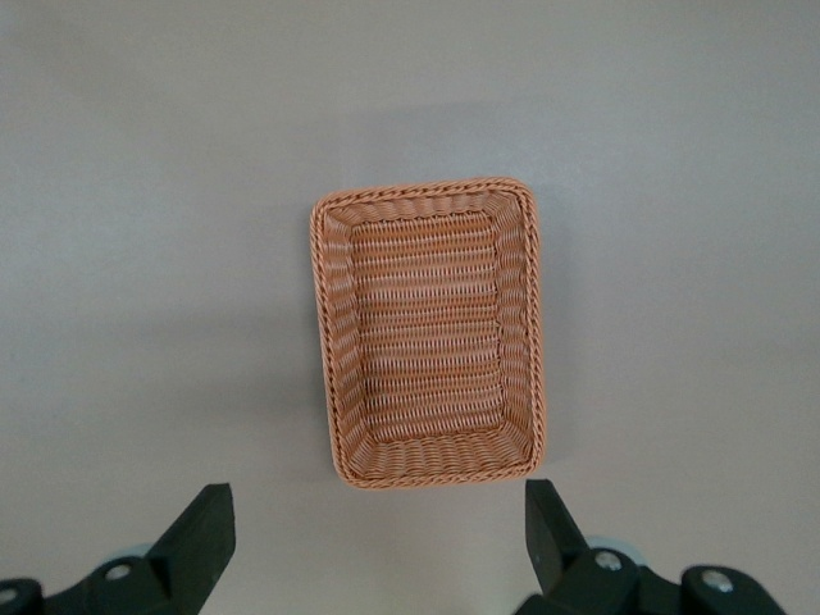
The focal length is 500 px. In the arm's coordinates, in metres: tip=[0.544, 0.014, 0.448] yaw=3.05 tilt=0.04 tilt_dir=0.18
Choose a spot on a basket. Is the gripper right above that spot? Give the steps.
Basket: at (426, 268)
Going straight down, the gripper lands at: (415, 312)
Gap right in the picture: about 0.012 m
Gap up in the picture: about 0.053 m
Picture right, in the arm's axes = (cos(yaw), sin(yaw)) = (cos(3.05), sin(3.05)) = (-0.996, 0.091)
Picture up, in the arm's axes = (-sin(yaw), cos(yaw)) = (-0.091, -0.996)
Move = gap right * picture right + gap up * picture up = 0.012 * (-0.996, 0.091) + 0.053 * (-0.091, -0.996) = (-0.017, -0.052) m
Target = tip + move = (0.544, 0.014) + (-0.017, -0.052) = (0.527, -0.038) m
Length of the move = sqrt((-0.017)^2 + (-0.052)^2) = 0.055 m
Lined up (within 0.02 m)? 0.055 >= 0.02, so no
